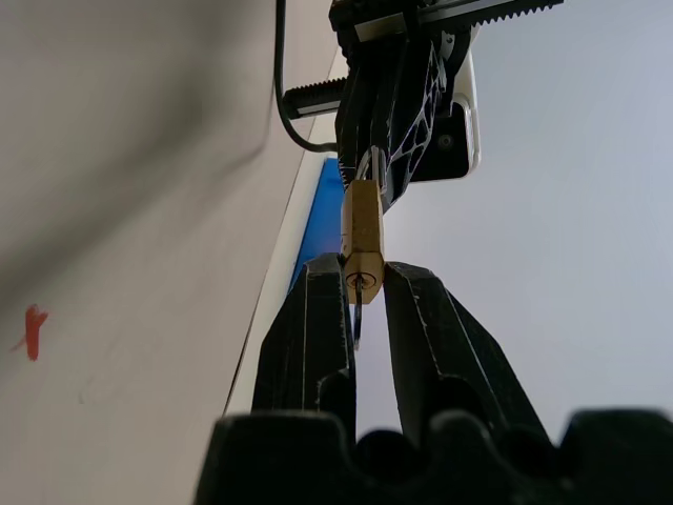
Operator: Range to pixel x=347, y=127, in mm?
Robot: It's about 132 millimetres away.
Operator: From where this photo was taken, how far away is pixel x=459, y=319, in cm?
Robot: It's about 7.2 centimetres away.
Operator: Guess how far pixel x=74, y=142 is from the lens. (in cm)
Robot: Maybe 12.1 centimetres.
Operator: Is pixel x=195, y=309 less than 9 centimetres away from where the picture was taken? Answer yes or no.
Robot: No
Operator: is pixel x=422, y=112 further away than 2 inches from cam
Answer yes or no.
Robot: Yes
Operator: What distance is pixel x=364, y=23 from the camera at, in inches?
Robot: 5.7 inches, roughly.
